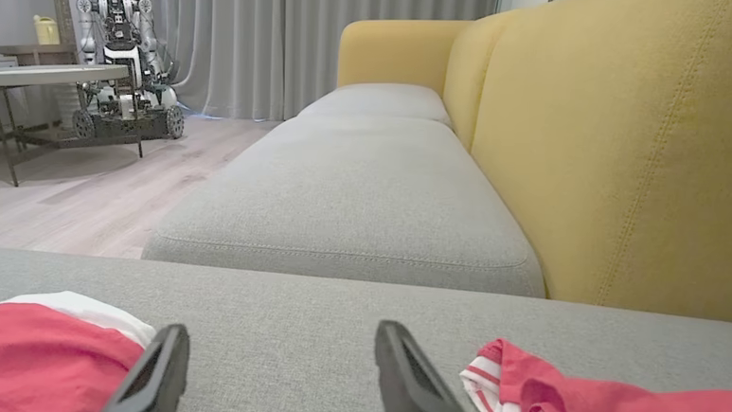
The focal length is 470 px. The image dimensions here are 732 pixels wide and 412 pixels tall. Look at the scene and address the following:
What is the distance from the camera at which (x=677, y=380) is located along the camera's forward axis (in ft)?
1.109

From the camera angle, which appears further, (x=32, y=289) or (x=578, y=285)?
(x=578, y=285)

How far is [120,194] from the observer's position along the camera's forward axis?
6.059ft

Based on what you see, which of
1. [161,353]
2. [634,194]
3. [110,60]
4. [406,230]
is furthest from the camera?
[110,60]

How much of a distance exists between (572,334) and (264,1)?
3.767m

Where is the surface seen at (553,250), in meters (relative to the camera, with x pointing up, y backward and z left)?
(-0.063, -0.673, -0.244)

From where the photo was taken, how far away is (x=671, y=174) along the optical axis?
531 mm

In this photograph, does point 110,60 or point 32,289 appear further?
point 110,60

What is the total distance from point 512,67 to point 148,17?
2.510 meters

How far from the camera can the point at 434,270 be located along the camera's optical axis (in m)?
0.612

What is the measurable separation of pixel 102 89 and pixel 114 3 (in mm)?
503

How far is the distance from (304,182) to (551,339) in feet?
1.638

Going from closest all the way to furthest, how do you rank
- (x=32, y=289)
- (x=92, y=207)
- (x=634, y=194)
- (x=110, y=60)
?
(x=32, y=289) → (x=634, y=194) → (x=92, y=207) → (x=110, y=60)

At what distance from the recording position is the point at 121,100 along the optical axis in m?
2.818

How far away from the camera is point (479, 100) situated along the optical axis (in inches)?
66.49

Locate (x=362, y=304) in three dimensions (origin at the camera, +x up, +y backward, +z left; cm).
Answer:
(-8.4, -40.0, 0.2)

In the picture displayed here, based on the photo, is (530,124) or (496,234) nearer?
(496,234)

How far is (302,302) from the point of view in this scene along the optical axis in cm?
39.3

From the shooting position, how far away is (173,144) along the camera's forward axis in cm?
281.9

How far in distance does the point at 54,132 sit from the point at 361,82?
1.943 meters

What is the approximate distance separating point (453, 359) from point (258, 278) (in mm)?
203

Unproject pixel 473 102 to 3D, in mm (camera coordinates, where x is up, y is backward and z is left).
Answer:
(328, -1724, -340)

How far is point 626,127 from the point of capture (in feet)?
1.881
